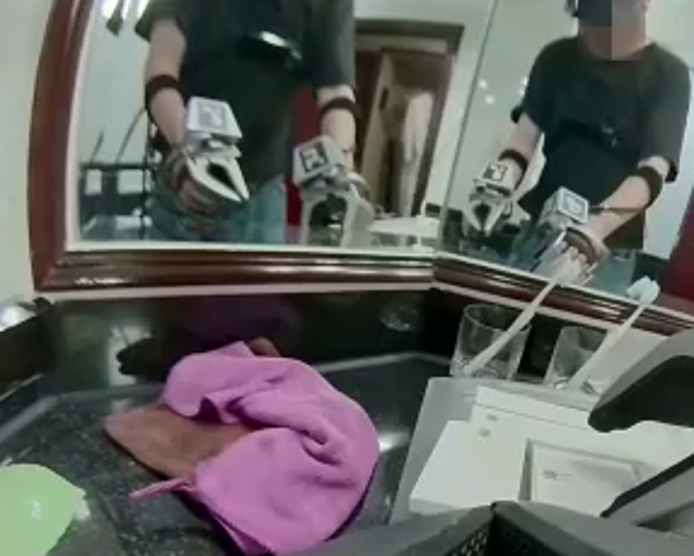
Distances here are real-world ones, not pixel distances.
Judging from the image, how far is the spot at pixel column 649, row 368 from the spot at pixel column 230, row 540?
293 millimetres
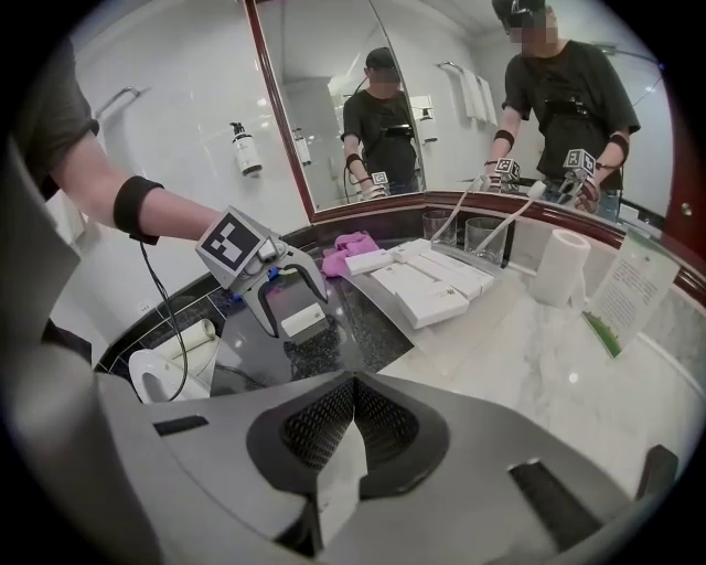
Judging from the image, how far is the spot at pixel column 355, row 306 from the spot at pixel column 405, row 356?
131 millimetres
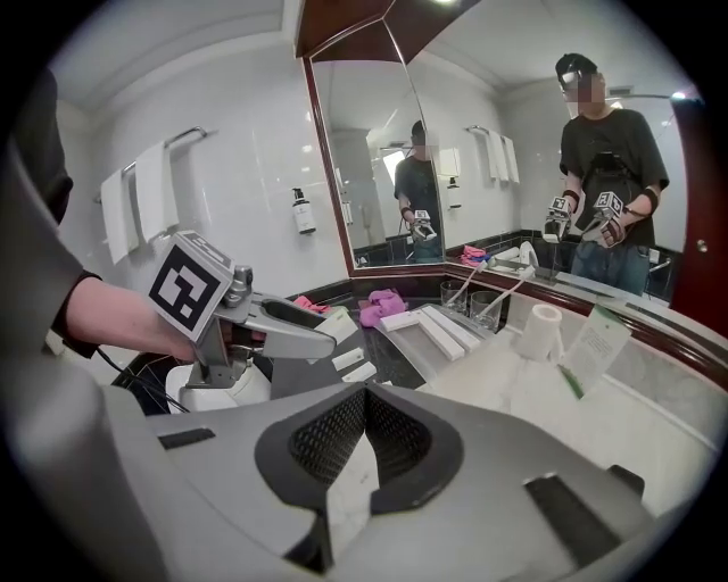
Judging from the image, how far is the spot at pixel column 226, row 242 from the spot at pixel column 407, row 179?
681 millimetres
